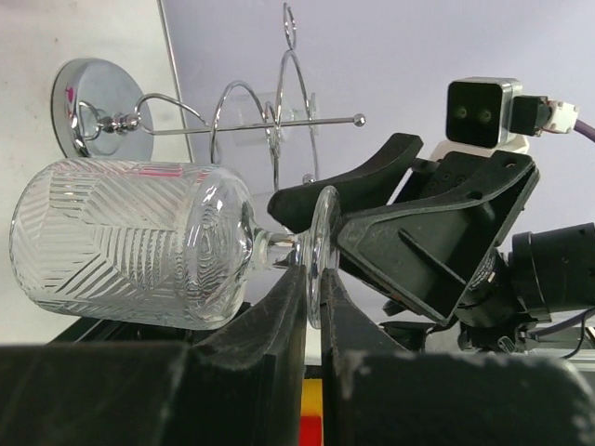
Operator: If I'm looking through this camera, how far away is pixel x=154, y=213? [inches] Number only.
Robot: 5.9
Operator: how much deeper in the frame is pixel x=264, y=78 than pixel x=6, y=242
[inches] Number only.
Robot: 13.3
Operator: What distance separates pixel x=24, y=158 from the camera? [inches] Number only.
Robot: 15.5
